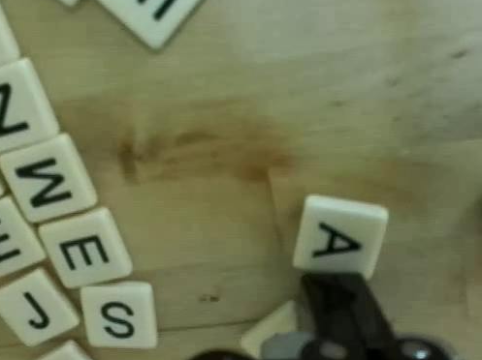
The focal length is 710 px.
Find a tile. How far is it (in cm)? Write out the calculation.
Location: (339, 231)
Opposite edges: (298, 231), (381, 245)
Span in pixels = sqrt((381 - 298)^2 + (245 - 231)^2) = 84 px
True span ≈ 2.0 cm
Distance = focal length * true span / span in pixels = 710 * 2.0 / 84 = 16.9 cm
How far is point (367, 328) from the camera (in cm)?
13.9
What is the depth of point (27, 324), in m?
0.192
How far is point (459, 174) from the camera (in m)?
0.157
